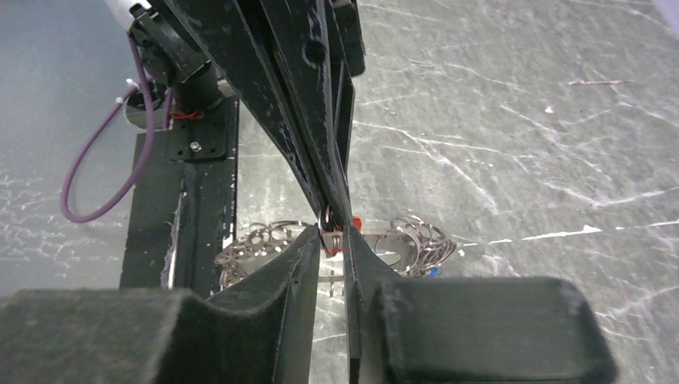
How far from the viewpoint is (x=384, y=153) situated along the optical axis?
17.74 inches

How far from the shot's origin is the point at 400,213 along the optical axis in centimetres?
41.6

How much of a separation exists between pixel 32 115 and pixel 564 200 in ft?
2.292

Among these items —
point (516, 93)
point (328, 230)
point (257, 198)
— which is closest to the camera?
point (328, 230)

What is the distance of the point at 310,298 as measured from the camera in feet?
0.359

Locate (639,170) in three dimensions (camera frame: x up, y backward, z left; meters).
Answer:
(0.027, -0.452, -0.386)

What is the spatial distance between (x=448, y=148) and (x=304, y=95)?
14.18 inches

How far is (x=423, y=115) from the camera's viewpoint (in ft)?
1.571

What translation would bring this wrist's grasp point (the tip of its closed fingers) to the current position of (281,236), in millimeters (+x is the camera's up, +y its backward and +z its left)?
(-34, -250, 68)

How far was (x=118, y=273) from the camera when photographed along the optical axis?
37.2 centimetres

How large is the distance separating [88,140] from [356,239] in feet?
1.529

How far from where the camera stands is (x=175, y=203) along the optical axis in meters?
0.408

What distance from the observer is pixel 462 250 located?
0.399 meters

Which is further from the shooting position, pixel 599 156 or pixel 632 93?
pixel 632 93

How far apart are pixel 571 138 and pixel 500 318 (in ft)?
1.750

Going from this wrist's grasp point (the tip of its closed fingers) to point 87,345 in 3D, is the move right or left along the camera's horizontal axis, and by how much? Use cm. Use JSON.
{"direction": "left", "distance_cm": 1.7}

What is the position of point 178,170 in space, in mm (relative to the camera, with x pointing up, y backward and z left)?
(24, -426, 205)

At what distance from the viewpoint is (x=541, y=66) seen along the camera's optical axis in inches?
20.70

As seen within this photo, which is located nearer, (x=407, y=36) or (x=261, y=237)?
(x=261, y=237)

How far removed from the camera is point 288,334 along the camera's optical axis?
71mm

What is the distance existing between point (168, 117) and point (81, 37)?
0.223m

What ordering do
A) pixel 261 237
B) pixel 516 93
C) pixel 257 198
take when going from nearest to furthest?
pixel 261 237 < pixel 257 198 < pixel 516 93

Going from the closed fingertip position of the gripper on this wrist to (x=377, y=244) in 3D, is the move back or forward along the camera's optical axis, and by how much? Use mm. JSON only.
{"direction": "forward", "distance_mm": 250}

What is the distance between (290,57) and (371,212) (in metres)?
0.306

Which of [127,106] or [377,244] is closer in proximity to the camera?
[377,244]

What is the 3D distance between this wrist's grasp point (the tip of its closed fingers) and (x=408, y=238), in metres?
0.267

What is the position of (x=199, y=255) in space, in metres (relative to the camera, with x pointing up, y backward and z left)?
(-0.073, -0.385, 0.162)
